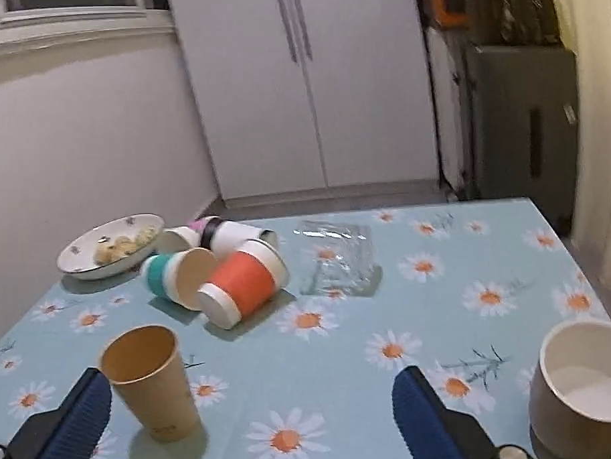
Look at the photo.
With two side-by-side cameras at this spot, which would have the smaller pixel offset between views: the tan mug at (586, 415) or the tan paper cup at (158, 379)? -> The tan paper cup.
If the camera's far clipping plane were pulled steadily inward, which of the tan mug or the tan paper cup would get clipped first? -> The tan paper cup.
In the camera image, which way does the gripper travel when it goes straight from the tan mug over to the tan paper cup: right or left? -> Left.
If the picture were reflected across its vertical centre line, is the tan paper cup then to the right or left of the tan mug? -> Right.
